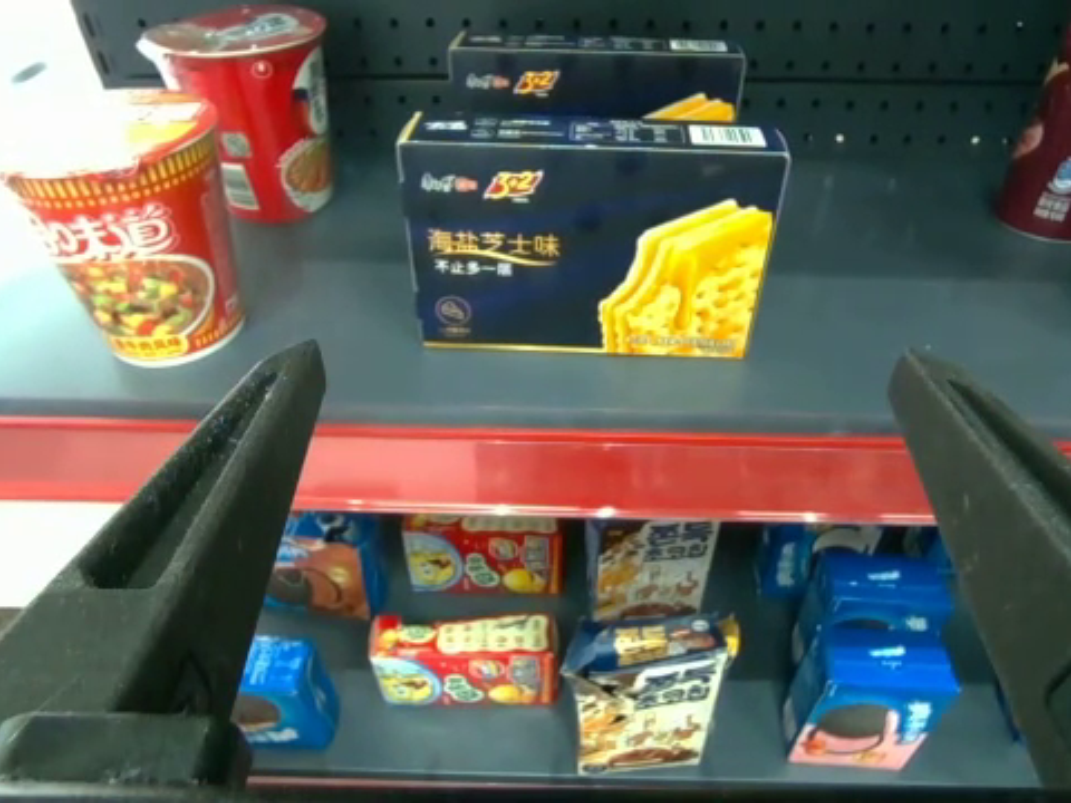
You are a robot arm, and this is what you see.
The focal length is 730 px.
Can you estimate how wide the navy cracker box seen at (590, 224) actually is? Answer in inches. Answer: The navy cracker box seen at (590, 224) measures 4.0 inches across.
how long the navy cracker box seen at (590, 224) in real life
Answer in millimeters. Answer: The estimate for the length of the navy cracker box seen at (590, 224) is 152 millimeters.
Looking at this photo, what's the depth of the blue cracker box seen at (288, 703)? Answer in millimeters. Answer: The blue cracker box seen at (288, 703) appears at a camera distance of 559 millimeters.
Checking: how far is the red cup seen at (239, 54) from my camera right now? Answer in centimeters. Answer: Relative to the camera, the red cup seen at (239, 54) sits at a depth of 37.2 centimeters.
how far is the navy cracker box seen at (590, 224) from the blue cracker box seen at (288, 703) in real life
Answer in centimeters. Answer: The Euclidean distance from the blue cracker box seen at (288, 703) to the navy cracker box seen at (590, 224) measures 45.4 centimeters.
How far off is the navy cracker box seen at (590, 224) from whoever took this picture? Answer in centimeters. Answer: The estimated depth of the navy cracker box seen at (590, 224) from the camera is 30.0 centimeters.
